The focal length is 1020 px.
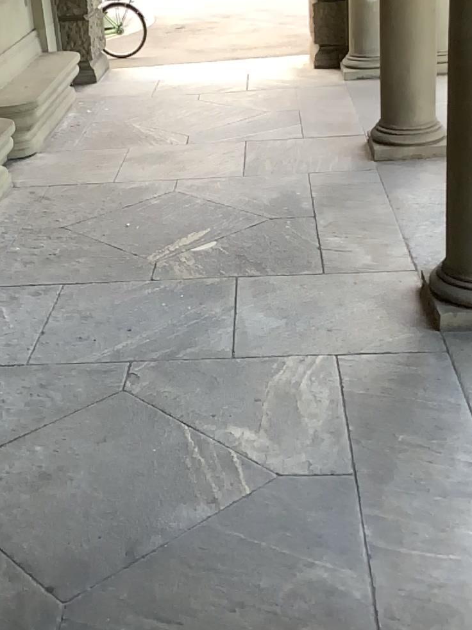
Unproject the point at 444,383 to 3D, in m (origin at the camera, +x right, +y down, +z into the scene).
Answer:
(0.90, 0.29, 4.54)

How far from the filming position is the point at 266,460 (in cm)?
406

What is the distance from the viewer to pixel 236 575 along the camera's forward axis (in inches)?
136

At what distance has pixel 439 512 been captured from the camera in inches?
145

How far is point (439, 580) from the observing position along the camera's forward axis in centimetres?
338

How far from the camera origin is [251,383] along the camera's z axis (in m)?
4.60

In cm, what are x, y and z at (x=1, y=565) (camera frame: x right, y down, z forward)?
(-80, 85, 353)

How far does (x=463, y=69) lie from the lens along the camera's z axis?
478 cm

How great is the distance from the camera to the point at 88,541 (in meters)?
3.63

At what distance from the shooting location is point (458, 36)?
15.7ft

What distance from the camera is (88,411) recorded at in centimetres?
445
